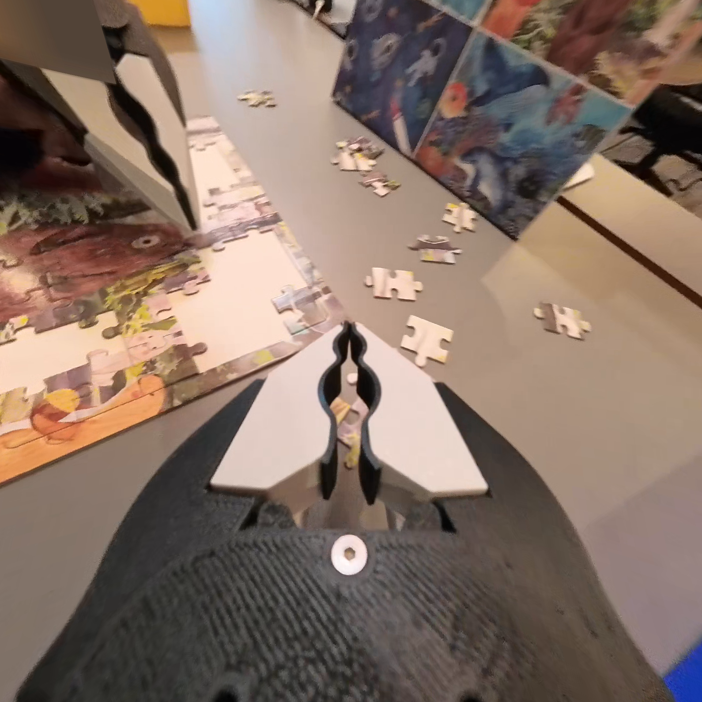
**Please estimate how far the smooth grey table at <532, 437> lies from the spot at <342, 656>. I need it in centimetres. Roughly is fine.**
About 20 cm apart.

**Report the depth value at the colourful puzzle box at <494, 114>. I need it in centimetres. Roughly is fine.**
Looks like 27 cm.

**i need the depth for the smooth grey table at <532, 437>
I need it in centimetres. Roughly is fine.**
It's 20 cm away.

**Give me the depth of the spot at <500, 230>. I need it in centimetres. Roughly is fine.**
30 cm, roughly.

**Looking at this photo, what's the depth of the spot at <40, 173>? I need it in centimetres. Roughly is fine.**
Looks like 24 cm.

